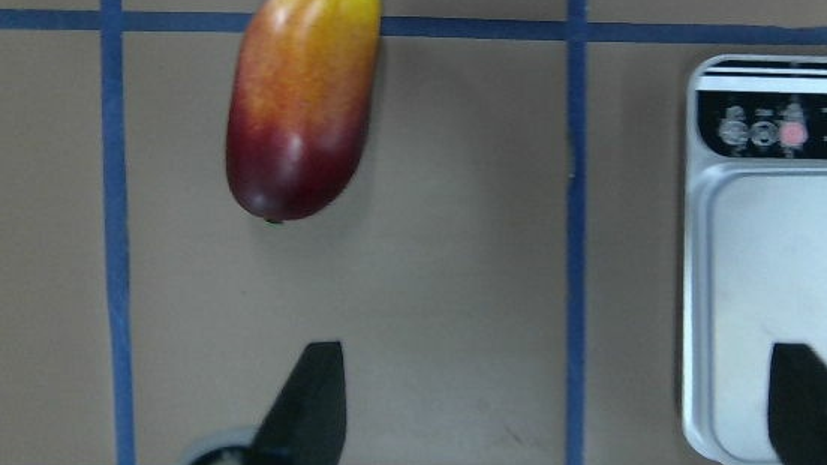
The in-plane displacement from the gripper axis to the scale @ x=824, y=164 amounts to 6.2 inches right and 0.8 inches down.
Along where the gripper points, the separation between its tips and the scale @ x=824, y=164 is 8.3 inches.
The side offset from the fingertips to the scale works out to 6.2 inches right.
